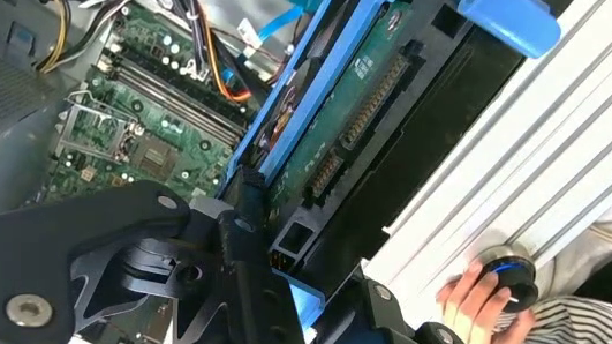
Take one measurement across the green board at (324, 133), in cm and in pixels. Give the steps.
True span ≈ 6.7 cm
Opposite edges: (271, 219), (407, 4)
Span in the image = √((407 - 271)² + (219 - 4)²) = 254 px
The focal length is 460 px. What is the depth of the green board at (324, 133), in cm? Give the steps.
Depth = focal length · true span / span in the image = 460 · 6.7 / 254 = 12.1 cm
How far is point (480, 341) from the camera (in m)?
0.501
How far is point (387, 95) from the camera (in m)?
0.110
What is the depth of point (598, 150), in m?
0.458
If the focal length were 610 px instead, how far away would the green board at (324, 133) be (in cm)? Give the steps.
Depth = focal length · true span / span in the image = 610 · 6.7 / 254 = 16.1 cm
